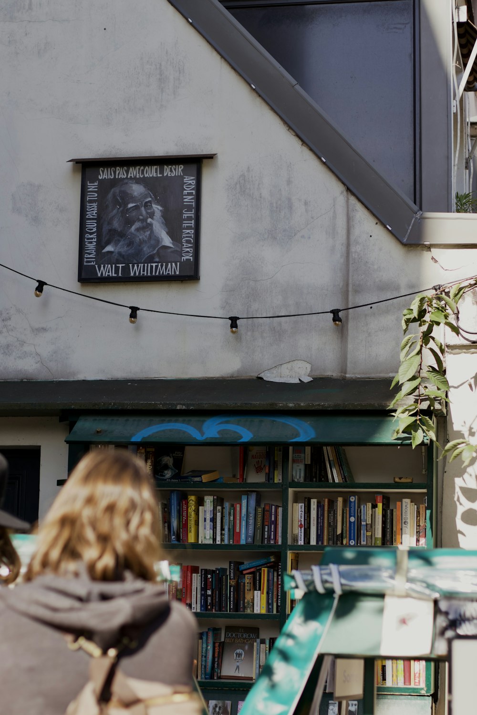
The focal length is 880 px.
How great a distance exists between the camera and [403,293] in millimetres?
7129

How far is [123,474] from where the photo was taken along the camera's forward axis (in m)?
2.36

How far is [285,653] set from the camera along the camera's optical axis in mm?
3170

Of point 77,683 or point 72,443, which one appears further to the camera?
point 72,443

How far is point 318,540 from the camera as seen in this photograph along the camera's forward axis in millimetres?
6699

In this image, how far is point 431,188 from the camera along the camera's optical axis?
8.26 meters

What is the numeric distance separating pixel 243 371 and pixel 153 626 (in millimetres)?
5036

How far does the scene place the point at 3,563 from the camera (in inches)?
116

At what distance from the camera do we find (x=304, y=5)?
912 centimetres

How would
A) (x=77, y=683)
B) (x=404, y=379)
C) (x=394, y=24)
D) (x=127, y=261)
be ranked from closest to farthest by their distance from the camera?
(x=77, y=683)
(x=404, y=379)
(x=127, y=261)
(x=394, y=24)

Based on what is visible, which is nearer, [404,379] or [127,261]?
[404,379]

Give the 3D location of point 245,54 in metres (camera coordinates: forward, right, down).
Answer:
(7.53, 0.06, -2.59)

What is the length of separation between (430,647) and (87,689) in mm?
1396

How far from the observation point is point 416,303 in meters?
6.34

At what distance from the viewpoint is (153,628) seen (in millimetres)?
2268

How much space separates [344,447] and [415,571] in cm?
384

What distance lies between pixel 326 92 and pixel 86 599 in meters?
7.63

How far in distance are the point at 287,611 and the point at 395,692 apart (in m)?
0.95

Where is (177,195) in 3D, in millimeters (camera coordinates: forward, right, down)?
(7512, -521, -1381)

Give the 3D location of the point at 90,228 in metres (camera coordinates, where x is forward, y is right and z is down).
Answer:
(7.59, -1.27, -1.11)

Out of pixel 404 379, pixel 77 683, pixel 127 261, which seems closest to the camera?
pixel 77 683

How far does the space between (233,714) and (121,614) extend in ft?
15.7

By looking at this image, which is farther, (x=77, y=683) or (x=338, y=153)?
(x=338, y=153)
